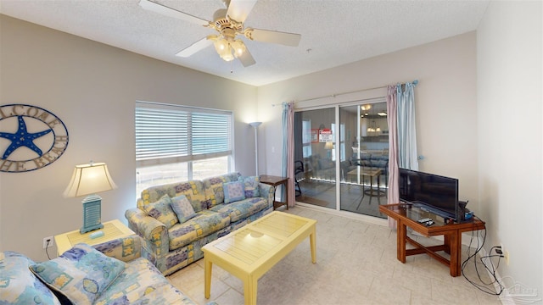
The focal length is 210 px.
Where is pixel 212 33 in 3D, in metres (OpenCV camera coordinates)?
(-0.72, -1.45, 2.51)

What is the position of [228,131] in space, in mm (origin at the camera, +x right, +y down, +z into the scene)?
(-927, -450, 4465)

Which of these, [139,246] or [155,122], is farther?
[155,122]

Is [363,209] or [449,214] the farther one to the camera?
[363,209]

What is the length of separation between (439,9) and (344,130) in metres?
2.02

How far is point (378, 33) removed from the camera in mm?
2590

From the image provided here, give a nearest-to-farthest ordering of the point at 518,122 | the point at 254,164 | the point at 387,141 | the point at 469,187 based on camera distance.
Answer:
the point at 518,122
the point at 469,187
the point at 387,141
the point at 254,164

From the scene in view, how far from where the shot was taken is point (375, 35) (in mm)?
2629

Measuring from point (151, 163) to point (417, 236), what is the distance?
13.6 feet

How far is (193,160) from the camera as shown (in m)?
3.78

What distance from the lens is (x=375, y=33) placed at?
8.48ft

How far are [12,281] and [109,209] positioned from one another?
2.04 m

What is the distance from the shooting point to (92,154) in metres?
2.63

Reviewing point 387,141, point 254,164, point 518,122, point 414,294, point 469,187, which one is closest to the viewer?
point 518,122

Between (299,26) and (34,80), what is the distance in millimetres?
2975

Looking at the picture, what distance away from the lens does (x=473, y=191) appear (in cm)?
264

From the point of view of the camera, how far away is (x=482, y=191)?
2459 mm

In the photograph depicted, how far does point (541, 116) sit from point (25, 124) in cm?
438

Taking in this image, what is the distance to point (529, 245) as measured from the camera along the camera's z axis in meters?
1.44

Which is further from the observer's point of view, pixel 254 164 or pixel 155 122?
pixel 254 164

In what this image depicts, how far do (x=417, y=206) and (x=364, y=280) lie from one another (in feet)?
3.86

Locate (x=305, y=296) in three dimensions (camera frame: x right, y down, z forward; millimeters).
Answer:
(310, 1337, 1907)

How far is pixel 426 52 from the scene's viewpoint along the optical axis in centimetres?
291
